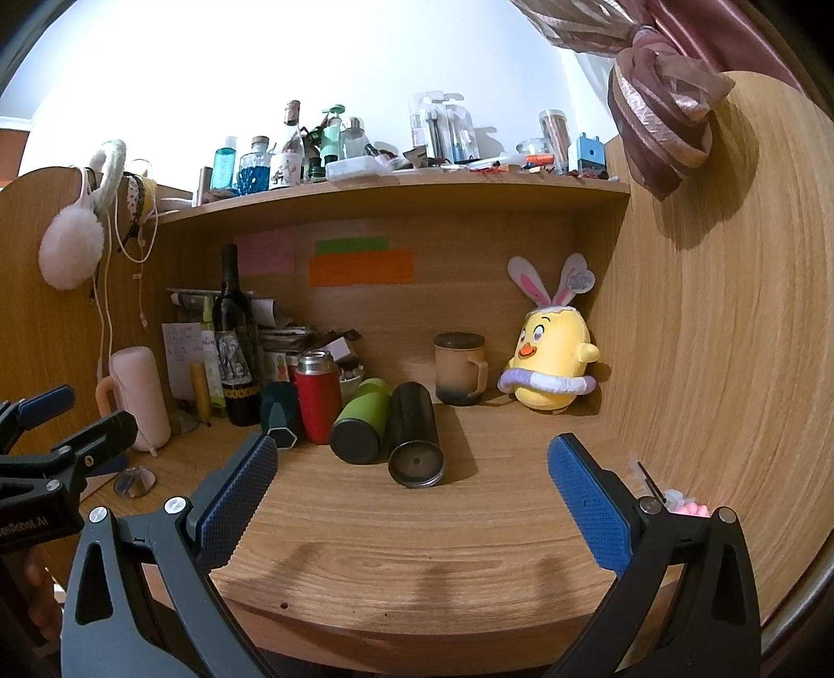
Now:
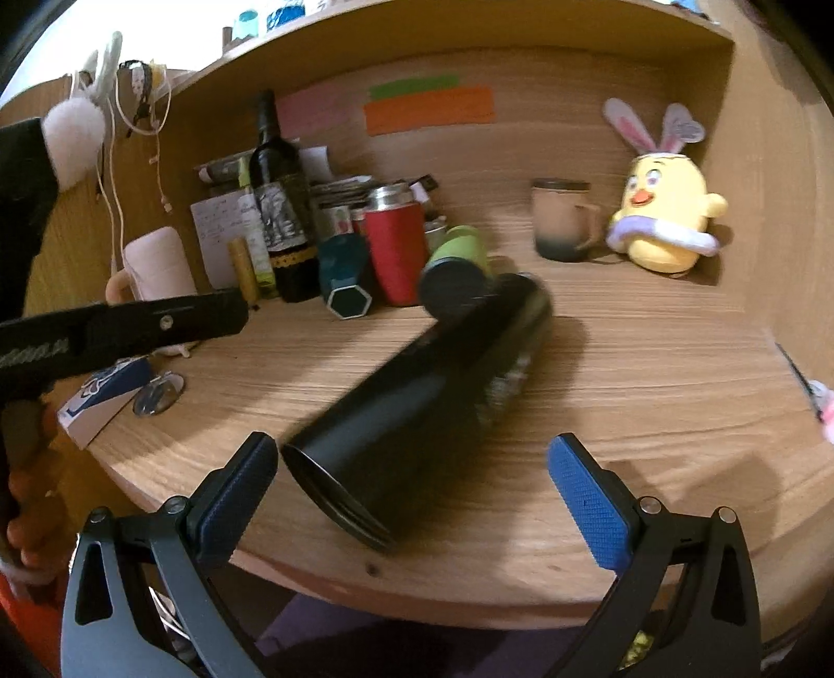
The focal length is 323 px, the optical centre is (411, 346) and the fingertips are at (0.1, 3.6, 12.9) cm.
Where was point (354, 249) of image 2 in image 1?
[287, 395]
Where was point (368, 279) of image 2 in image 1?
[296, 422]
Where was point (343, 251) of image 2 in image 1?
[279, 394]
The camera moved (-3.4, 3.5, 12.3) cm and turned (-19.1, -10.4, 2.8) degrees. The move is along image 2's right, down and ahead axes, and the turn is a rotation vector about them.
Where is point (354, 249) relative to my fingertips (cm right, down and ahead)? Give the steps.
Match in image 1: (287, 395)
Lens distortion: too large to triangulate
Estimated depth ≈ 34.2 cm
Right of the camera ≈ -6.3 cm
Down from the camera ≈ -10.7 cm
From the fingertips = (right, down, depth) - fingertips = (-6.3, -10.7, 34.2) - (0.1, 3.6, 12.9) = (-6.4, -14.3, 21.3) cm
Is that point where the fingertips would close? no
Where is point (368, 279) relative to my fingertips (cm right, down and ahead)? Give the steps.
Match in image 1: (296, 422)
Lens distortion: too large to triangulate
Estimated depth ≈ 33.1 cm
Right of the camera ≈ -4.5 cm
Down from the camera ≈ -7.0 cm
From the fingertips = (right, down, depth) - fingertips = (-4.5, -7.0, 33.1) - (0.1, 3.6, 12.9) = (-4.6, -10.6, 20.2) cm
Is that point where the fingertips would close? no
